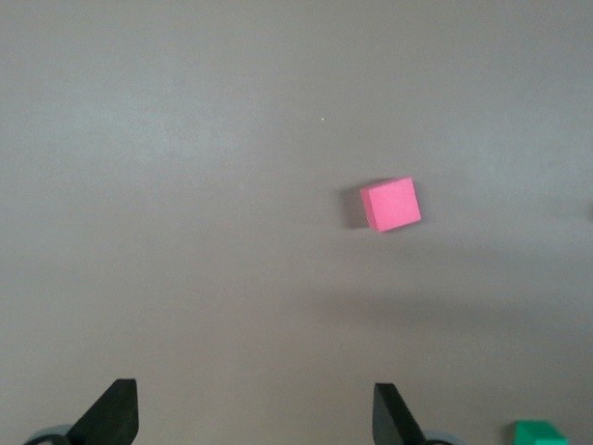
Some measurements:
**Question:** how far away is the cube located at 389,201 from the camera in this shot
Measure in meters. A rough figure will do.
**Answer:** 0.53

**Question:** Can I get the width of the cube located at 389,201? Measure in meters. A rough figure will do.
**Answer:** 0.07

